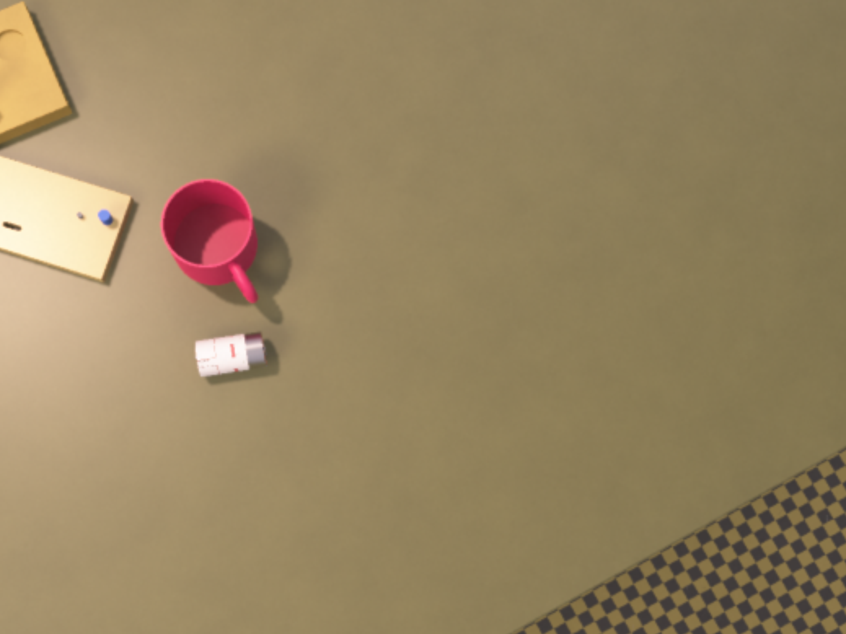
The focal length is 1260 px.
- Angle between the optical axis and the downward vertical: 12 degrees
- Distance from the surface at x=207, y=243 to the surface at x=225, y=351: 11.5 cm
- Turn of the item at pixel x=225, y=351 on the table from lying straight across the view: 10 degrees
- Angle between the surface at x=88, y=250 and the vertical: 90 degrees
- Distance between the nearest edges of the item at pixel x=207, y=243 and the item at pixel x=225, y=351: 2.7 cm
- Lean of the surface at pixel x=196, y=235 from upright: 90 degrees
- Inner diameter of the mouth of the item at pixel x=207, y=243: 7.8 cm
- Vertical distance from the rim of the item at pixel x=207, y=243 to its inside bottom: 7.2 cm
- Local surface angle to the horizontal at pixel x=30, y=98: 0 degrees
